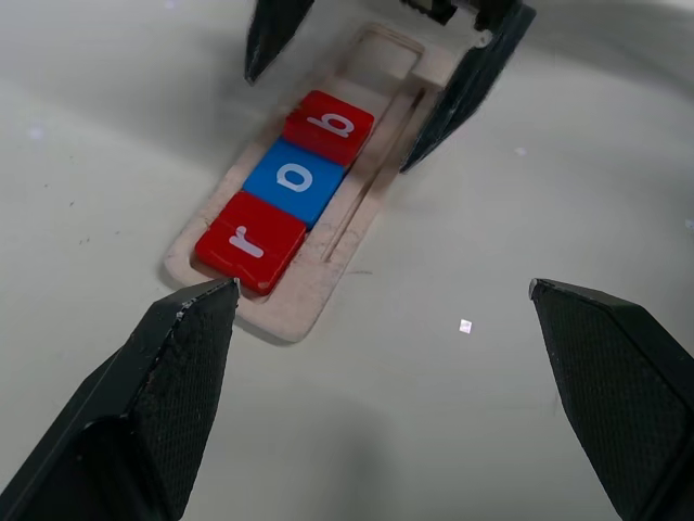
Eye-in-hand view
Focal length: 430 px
Q1. How far into the scene is point x=371, y=322, counting from the camera?
A1. About 15.8 cm.

Q2. Is point x=123, y=370 less than 4.3 cm out from the lens? Reply YES or NO.
A2. NO.

Q3. So how far away from us is point x=415, y=122 in this picture?
A3. About 20.0 cm.

